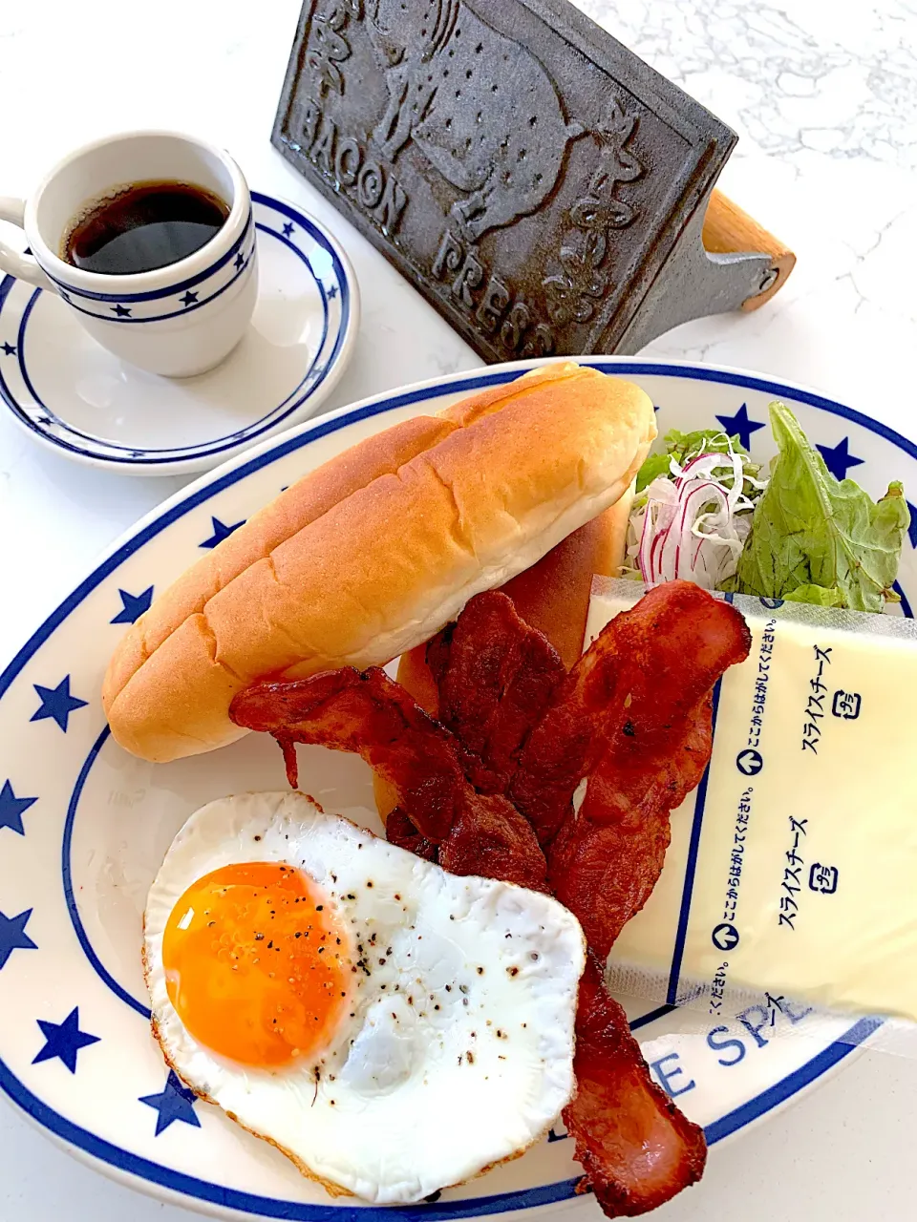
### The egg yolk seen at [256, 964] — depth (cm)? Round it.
Around 31 centimetres.

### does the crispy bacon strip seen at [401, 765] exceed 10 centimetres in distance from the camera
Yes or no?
Yes.

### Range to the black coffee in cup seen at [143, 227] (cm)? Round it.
Around 38 centimetres.

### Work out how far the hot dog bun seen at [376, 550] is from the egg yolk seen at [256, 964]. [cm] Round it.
Around 10 centimetres.

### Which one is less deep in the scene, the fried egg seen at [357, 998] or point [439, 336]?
The fried egg seen at [357, 998].

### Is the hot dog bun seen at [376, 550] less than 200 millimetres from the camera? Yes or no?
No.

